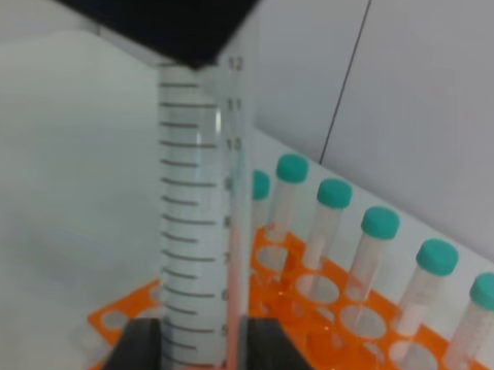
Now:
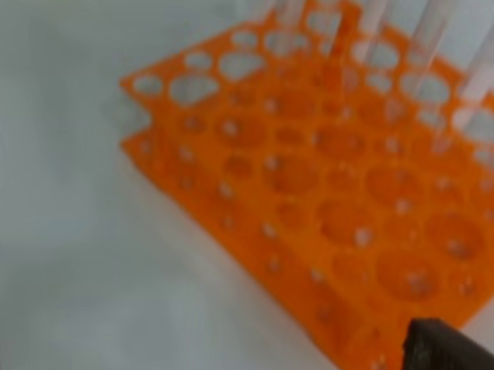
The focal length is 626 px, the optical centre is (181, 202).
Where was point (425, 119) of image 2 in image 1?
[366, 350]
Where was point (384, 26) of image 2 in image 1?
[324, 261]
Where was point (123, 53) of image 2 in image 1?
[91, 279]
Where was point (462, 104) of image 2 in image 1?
[397, 338]
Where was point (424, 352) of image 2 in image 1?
on the gripper
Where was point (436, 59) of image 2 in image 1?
[372, 293]
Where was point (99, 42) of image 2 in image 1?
[70, 270]
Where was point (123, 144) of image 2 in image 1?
out of view
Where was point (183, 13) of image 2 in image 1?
[147, 242]
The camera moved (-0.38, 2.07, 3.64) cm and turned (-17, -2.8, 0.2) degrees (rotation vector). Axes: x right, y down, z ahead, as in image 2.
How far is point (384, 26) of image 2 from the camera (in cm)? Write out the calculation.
Match in image 1: (324, 261)
Lens distortion: small
With the camera's turn undone = (324, 261) rotated by (17, 2.8, -0.2) degrees = (359, 72)
Shift in y = 72 − 26 = 46 px
Pixels from centre = 72 − 202 = -130 px
Depth = (focal length × move down − pixels from centre × move ahead) ÷ shift = (626 × 2.07 − (-130) × 3.64) ÷ 46 = (1295.82 − (-473.2)) ÷ 46 = 1769.02 ÷ 46 = 38.5 cm
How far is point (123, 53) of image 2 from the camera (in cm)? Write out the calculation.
Match in image 1: (91, 279)
Lens distortion: small
With the camera's turn undone = (91, 279) rotated by (17, 2.8, -0.2) degrees = (122, 92)
Shift in y = 92 − 53 = 39 px
Pixels from centre = 92 − 202 = -110 px
Depth = (focal length × move down − pixels from centre × move ahead) ÷ shift = (626 × 2.07 − (-110) × 3.64) ÷ 39 = (1295.82 − (-400.4)) ÷ 39 = 1696.22 ÷ 39 = 43.5 cm
